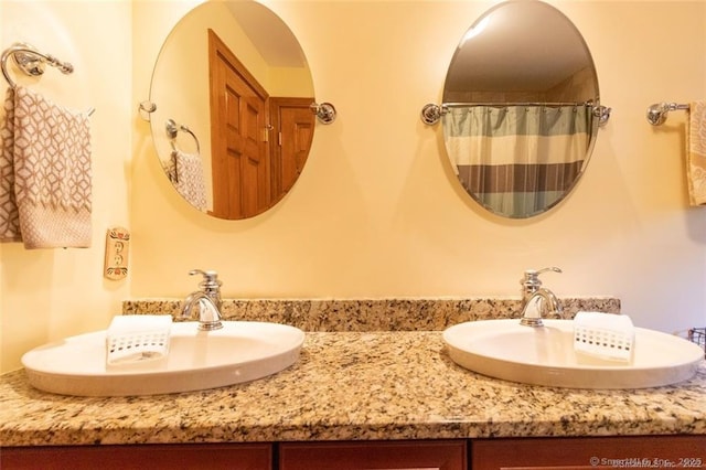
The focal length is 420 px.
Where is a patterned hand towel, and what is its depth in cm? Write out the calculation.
Location: (52, 173)
Edge pixels: (40, 95), (60, 246)
Apparent size = sqrt((60 - 40)^2 + (246 - 95)^2) = 152 px
Real size ≈ 34.8 cm
Depth = focal length * real size / apparent size = 420 * 34.8 / 152 = 96.2 cm
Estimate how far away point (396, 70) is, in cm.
129.9
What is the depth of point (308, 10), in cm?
130.0
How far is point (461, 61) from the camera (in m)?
1.290
